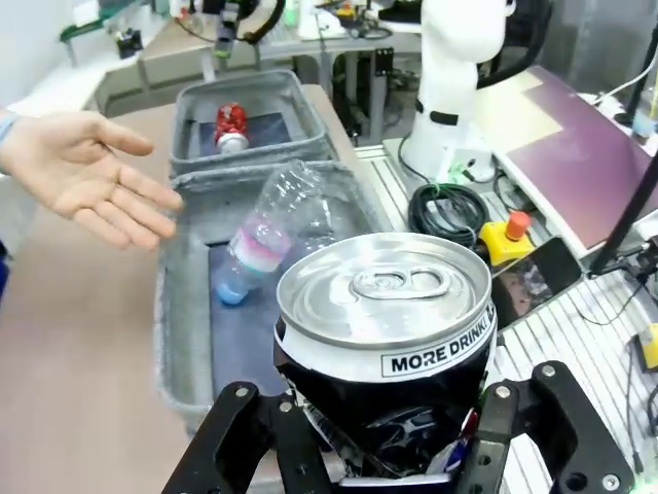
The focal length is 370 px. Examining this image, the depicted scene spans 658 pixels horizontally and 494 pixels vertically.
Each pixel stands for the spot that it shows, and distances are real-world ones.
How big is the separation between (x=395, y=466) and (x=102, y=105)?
3512 mm

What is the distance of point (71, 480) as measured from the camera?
0.258 meters

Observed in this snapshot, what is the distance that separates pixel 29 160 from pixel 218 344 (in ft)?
0.842

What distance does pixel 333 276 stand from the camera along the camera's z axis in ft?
0.386

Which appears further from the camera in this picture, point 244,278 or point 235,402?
point 244,278

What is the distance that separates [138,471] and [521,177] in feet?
2.716

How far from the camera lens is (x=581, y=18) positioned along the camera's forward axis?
1.895 metres

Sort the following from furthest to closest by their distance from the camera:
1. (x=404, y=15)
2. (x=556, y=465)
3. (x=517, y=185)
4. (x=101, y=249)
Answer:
(x=404, y=15)
(x=517, y=185)
(x=101, y=249)
(x=556, y=465)

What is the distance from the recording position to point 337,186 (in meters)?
0.465

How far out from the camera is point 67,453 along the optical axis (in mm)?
276

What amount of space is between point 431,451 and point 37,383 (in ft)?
1.463

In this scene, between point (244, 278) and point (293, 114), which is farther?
point (293, 114)

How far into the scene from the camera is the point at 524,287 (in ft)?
1.487

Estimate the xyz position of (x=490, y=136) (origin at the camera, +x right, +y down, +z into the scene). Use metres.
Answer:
(0.388, -0.279, 0.810)

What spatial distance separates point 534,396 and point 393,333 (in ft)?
0.171

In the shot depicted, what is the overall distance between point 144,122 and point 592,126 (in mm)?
1063

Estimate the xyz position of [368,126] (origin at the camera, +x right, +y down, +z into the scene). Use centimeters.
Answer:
(21.5, -69.9, 197.4)

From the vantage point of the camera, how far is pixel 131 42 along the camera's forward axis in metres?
1.292

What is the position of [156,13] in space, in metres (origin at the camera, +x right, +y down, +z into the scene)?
(-1.057, -1.460, 1.777)

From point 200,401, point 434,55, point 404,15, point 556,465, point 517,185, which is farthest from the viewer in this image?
point 404,15

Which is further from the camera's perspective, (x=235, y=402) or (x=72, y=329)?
(x=72, y=329)

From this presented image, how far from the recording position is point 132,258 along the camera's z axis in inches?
17.79

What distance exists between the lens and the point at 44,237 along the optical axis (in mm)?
478
